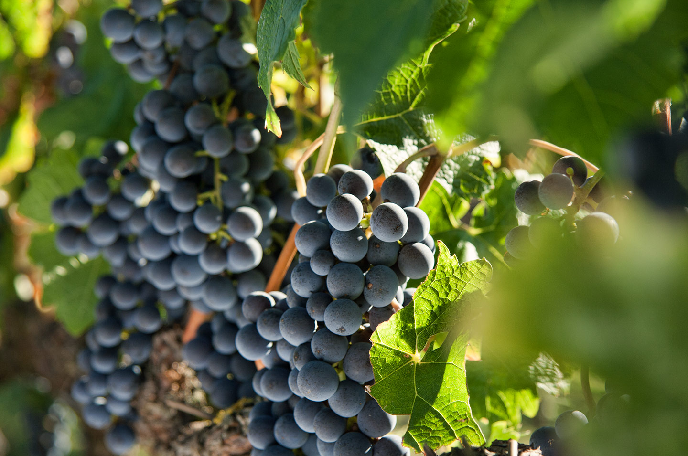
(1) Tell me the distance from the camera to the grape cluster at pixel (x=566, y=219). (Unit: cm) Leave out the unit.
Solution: 19.9
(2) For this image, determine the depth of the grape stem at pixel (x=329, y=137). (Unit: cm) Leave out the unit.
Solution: 24.0
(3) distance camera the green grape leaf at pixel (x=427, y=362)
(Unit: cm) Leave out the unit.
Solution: 21.0
